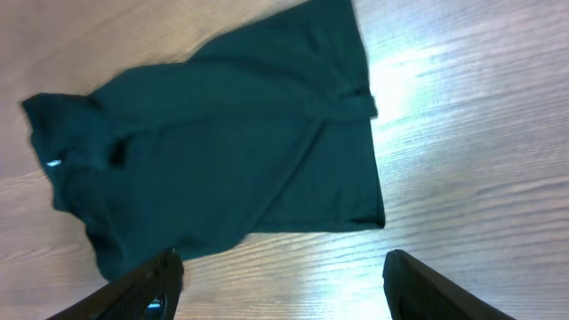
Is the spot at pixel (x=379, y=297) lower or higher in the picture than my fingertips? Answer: Lower
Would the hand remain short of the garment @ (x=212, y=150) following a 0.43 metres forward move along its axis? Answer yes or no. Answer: No
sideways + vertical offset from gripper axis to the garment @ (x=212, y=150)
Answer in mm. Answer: 104 millimetres to the left, then 93 millimetres down
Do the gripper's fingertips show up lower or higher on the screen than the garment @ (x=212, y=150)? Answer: Lower
